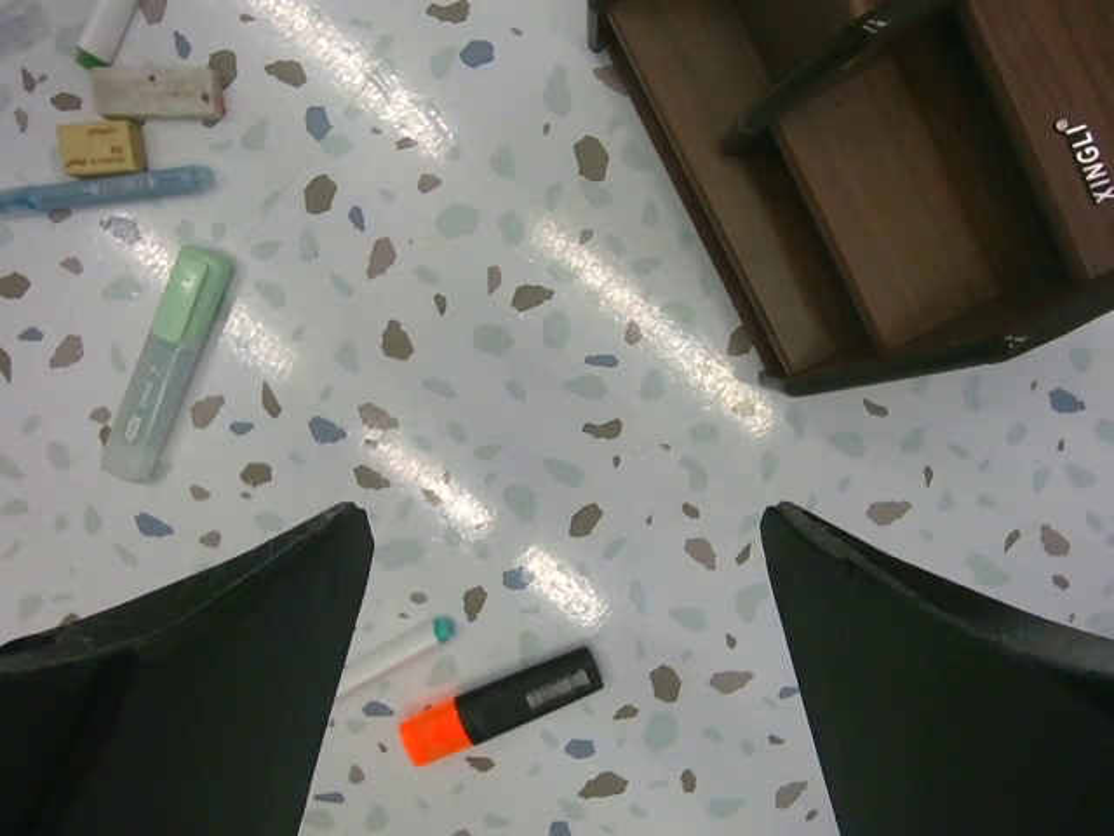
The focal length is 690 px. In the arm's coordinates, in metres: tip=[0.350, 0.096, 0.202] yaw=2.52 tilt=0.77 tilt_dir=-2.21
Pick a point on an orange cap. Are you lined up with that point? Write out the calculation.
Orange cap: pixel (436, 735)
Spot straight below the gripper: (560, 424)
Error right in the picture: about -0.063 m
Error up in the picture: about -0.158 m
Picture right, in the arm's axes = (cos(yaw), sin(yaw)) = (cos(2.52), sin(2.52)) = (-0.813, 0.582)
Picture up, in the arm's axes = (-sin(yaw), cos(yaw)) = (-0.582, -0.813)
Move = error right * picture right + error up * picture up = -0.063 * (-0.813, 0.582) + (-0.158) * (-0.582, -0.813) = (0.143, 0.092) m
Target = tip + move = (0.350, 0.096) + (0.143, 0.092) = (0.493, 0.188) m
Length of the move = sqrt(0.143^2 + 0.092^2) = 0.170 m
Lined up (within 0.02 m)? 0.170 >= 0.02, so no
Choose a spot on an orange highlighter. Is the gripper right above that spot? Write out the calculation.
Orange highlighter: pixel (519, 697)
Spot straight below the gripper: (560, 424)
Error right in the picture: about -0.021 m
Error up in the picture: about -0.138 m
Picture right, in the arm's axes = (cos(yaw), sin(yaw)) = (cos(2.52), sin(2.52)) = (-0.813, 0.582)
Picture up, in the arm's axes = (-sin(yaw), cos(yaw)) = (-0.582, -0.813)
Move = error right * picture right + error up * picture up = -0.021 * (-0.813, 0.582) + (-0.138) * (-0.582, -0.813) = (0.097, 0.100) m
Target = tip + move = (0.350, 0.096) + (0.097, 0.100) = (0.447, 0.196) m
Length of the move = sqrt(0.097^2 + 0.100^2) = 0.139 m
Lined up (within 0.02 m)? 0.139 >= 0.02, so no
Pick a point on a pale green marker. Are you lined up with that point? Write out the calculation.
Pale green marker: pixel (192, 296)
Spot straight below the gripper: (560, 424)
Error right in the picture: about -0.173 m
Error up in the picture: about 0.062 m
Picture right, in the arm's axes = (cos(yaw), sin(yaw)) = (cos(2.52), sin(2.52)) = (-0.813, 0.582)
Picture up, in the arm's axes = (-sin(yaw), cos(yaw)) = (-0.582, -0.813)
Move = error right * picture right + error up * picture up = -0.173 * (-0.813, 0.582) + 0.062 * (-0.582, -0.813) = (0.105, -0.151) m
Target = tip + move = (0.350, 0.096) + (0.105, -0.151) = (0.455, -0.055) m
Length of the move = sqrt(0.105^2 + (-0.151)^2) = 0.184 m
Lined up (within 0.02 m)? 0.184 >= 0.02, so no
